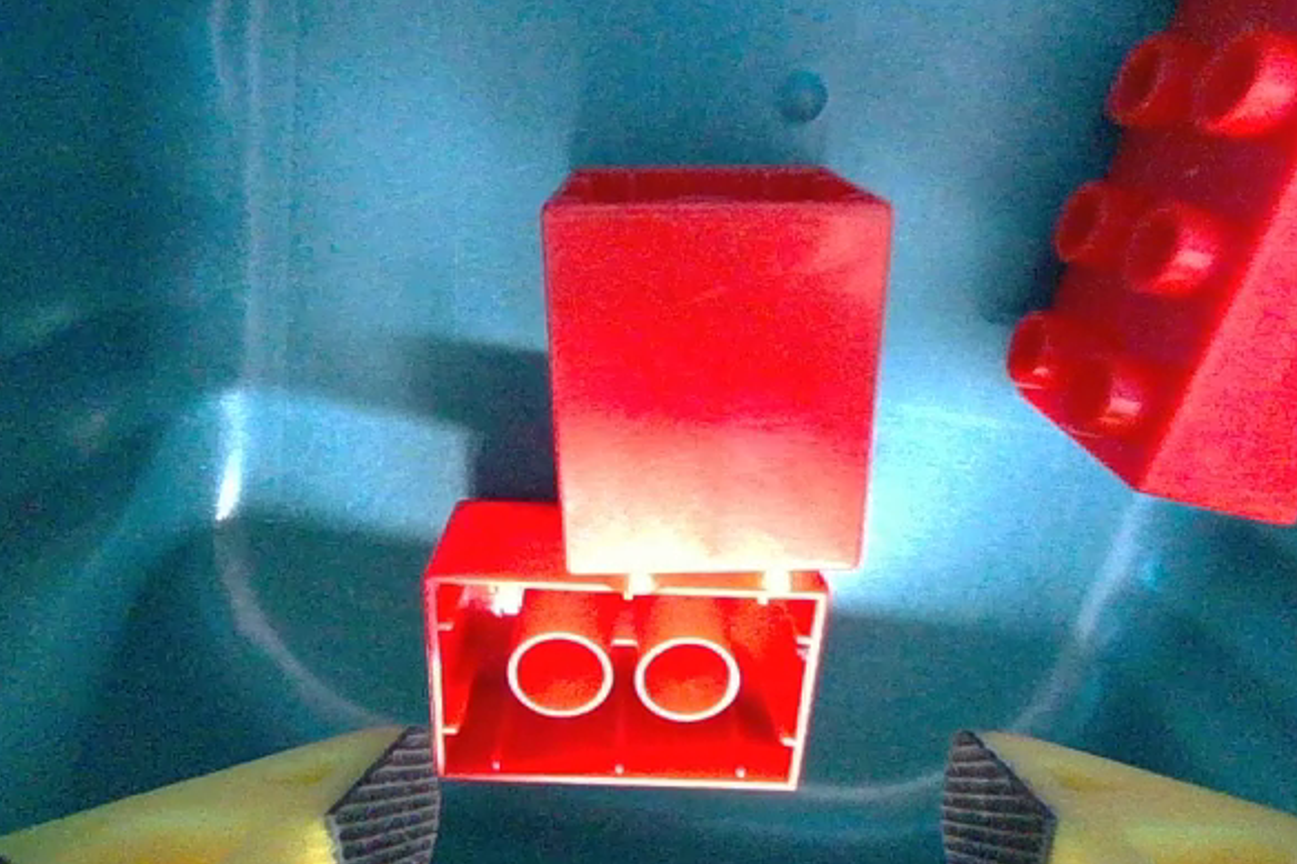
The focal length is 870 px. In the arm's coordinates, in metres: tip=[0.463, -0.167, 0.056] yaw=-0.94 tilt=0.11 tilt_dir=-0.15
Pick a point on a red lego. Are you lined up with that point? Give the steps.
Red lego: pixel (674, 680)
Where the gripper would land: (678, 664)
Error right in the image ≈ 0.000 m
Error up in the image ≈ -0.004 m
Image right, in the arm's axes = (cos(yaw), sin(yaw)) = (cos(-0.94), sin(-0.94)) = (0.590, -0.808)
Image up, in the arm's axes = (-sin(yaw), cos(yaw)) = (0.808, 0.590)
Move = error right × image right + error up × image up = 0.000 × (0.590, -0.808) + (-0.004) × (0.808, 0.590) = (-0.003, -0.002) m
Goal = tip + move = (0.463, -0.167) + (-0.003, -0.002) = (0.460, -0.169) m
Distance to move = √((-0.003)² + (-0.002)²) = 0.004 m
Lined up (within 0.02 m)? 0.004 < 0.02, so yes
